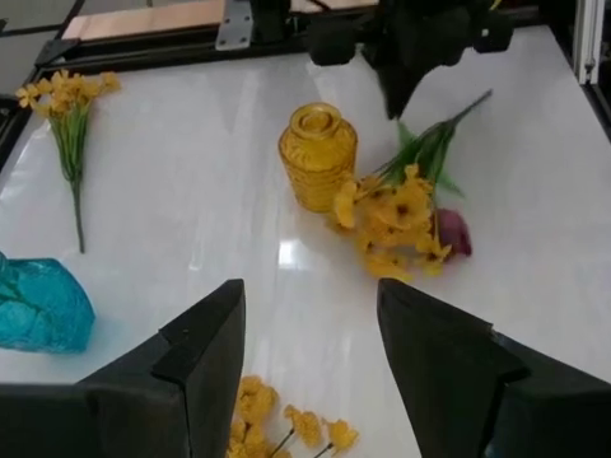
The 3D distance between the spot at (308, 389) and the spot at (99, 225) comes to 29.7 cm.
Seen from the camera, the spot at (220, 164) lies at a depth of 48.6 cm.
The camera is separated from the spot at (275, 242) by 41.8 cm.
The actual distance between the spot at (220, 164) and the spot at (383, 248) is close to 22.2 cm.
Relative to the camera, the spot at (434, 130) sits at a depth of 44.9 cm.
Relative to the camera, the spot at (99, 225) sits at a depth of 45.4 cm.
